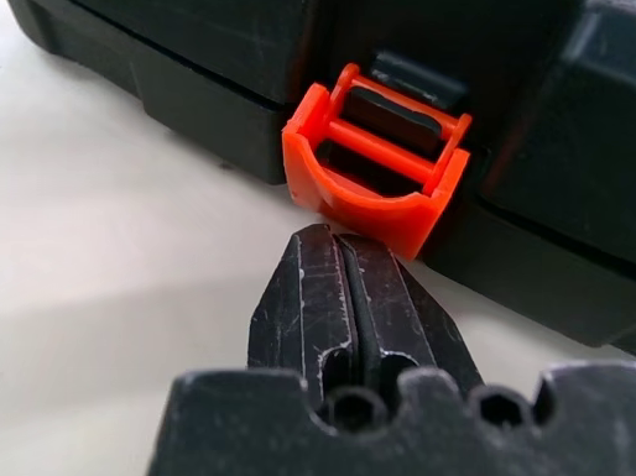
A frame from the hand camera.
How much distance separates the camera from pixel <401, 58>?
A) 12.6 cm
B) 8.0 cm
B
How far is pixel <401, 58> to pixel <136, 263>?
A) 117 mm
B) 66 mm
B
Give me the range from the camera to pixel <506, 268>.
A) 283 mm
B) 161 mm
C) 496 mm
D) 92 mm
D
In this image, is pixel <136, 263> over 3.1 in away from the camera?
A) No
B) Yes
B
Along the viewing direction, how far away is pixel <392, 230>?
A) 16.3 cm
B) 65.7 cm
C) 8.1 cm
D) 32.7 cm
C
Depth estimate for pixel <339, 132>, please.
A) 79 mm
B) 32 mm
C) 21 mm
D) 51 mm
A
